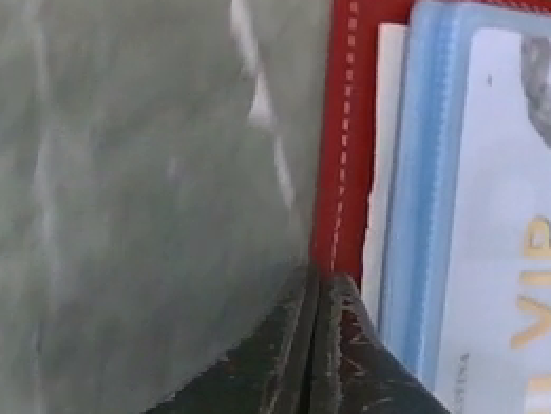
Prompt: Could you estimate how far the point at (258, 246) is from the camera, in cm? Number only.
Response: 14.9

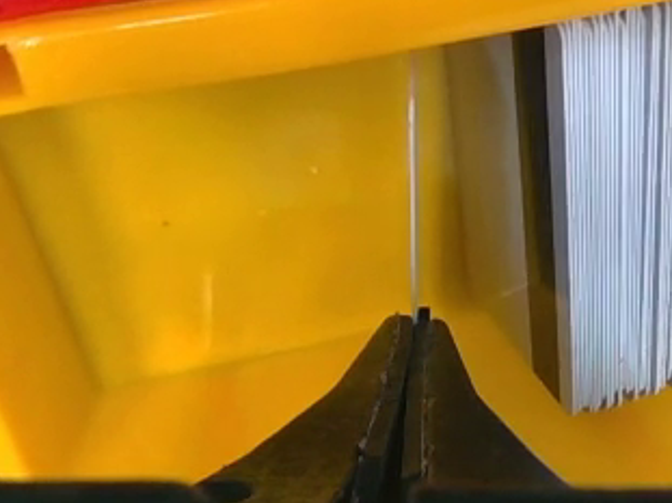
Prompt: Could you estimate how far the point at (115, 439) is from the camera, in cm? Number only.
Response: 20.6

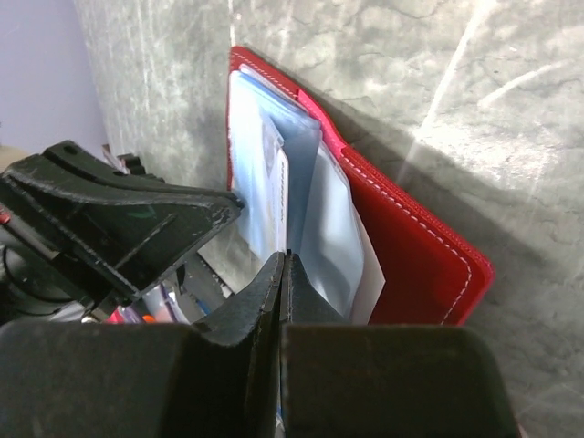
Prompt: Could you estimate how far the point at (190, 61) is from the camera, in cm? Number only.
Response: 23.7

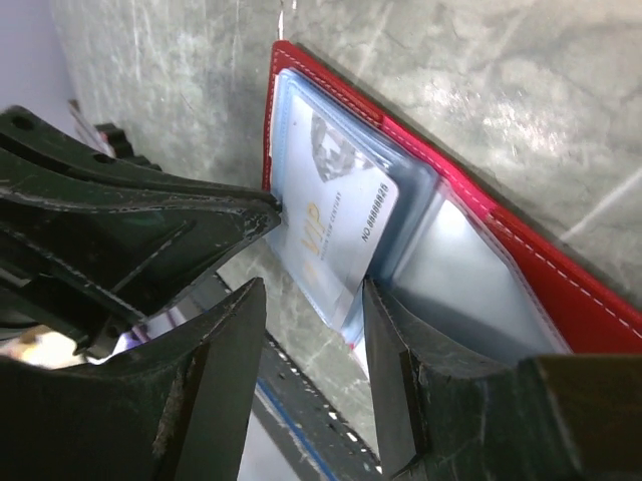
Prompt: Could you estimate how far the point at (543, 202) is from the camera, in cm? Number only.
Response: 9.5

